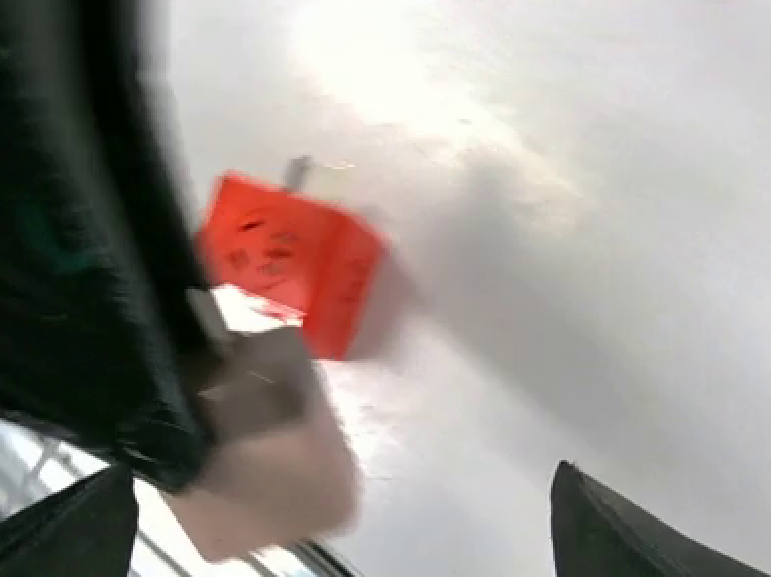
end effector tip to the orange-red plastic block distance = 6.8 in
